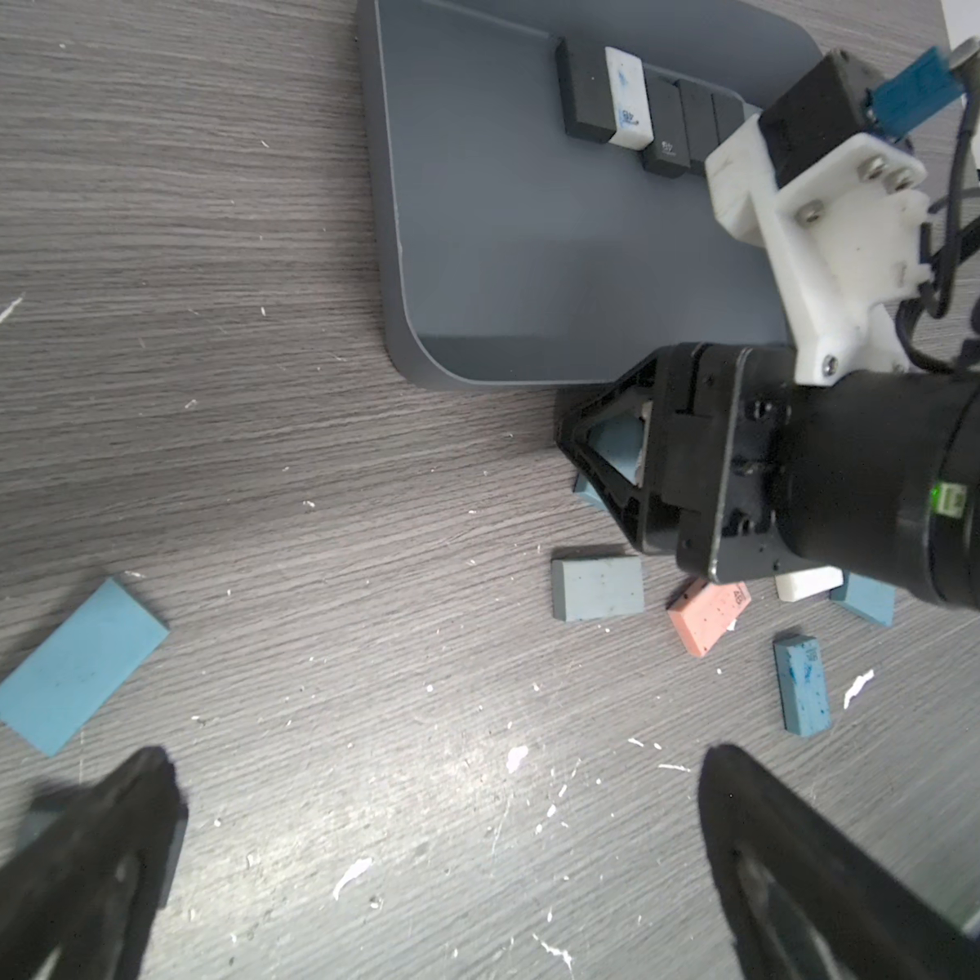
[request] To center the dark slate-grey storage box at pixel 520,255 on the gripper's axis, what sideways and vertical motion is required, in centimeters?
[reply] Right by 4.4 cm and up by 5.7 cm.
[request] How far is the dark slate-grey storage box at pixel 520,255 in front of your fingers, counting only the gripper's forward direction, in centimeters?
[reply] 21.0 cm.
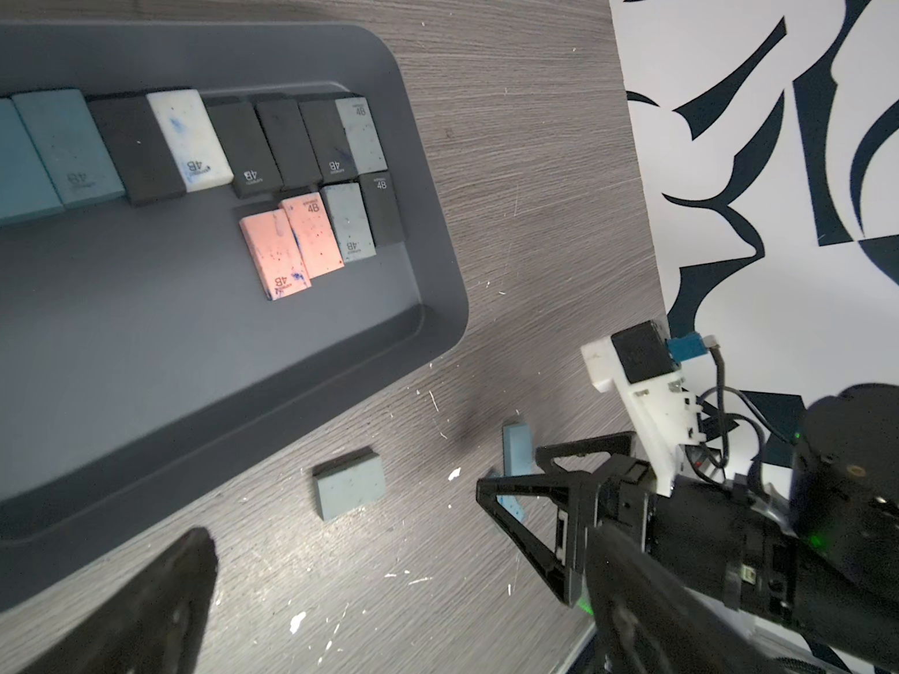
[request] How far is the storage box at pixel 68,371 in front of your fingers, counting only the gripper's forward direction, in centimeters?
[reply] 8.7 cm.
